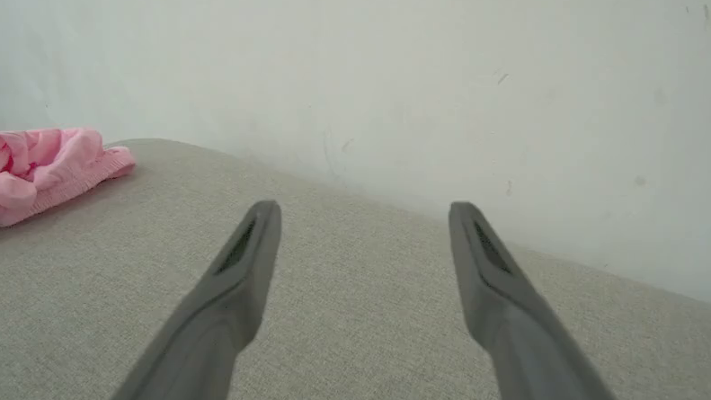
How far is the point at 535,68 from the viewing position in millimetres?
436

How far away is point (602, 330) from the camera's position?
0.975 ft

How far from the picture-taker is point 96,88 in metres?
0.930

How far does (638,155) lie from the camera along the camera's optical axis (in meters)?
0.418

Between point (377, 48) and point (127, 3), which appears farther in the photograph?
point (127, 3)

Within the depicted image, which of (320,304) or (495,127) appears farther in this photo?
(495,127)

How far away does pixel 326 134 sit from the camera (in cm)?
63.5

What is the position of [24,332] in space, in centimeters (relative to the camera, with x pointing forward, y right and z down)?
(30.0, -22.3, 8.9)

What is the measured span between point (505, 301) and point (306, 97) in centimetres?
57.6

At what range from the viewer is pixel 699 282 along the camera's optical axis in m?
0.433

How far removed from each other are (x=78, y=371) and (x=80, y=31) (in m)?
0.826

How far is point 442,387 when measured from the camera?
0.253 meters

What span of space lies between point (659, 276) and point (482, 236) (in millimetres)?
466

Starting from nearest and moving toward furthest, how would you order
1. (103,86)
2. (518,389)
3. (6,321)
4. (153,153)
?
(518,389), (6,321), (153,153), (103,86)

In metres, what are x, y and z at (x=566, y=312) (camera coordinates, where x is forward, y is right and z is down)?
(0.314, 0.152, 0.081)

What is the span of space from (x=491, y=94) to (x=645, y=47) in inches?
5.84

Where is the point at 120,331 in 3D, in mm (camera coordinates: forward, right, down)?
(297, -155, 87)

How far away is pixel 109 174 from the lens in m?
0.482

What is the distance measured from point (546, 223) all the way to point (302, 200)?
0.916ft

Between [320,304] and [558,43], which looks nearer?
[320,304]

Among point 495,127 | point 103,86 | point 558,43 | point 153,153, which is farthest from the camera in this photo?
point 103,86

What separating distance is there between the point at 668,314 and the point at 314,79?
1.562 ft

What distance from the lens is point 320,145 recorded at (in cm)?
65.2
